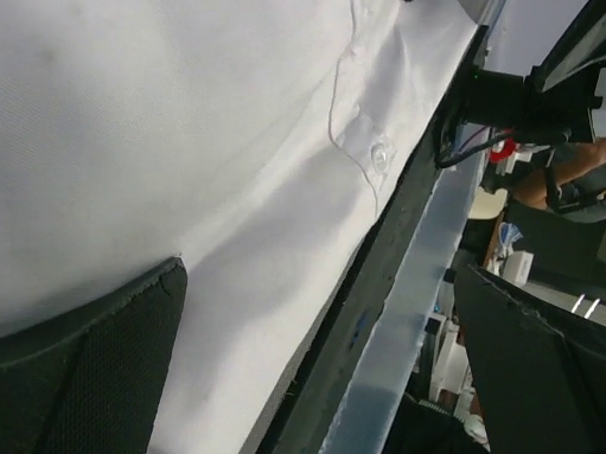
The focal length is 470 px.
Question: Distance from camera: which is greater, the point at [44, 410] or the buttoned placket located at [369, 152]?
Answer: The buttoned placket located at [369, 152]

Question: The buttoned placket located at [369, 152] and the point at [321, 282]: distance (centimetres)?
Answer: 6.5 cm

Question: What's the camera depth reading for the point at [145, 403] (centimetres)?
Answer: 11.8 cm

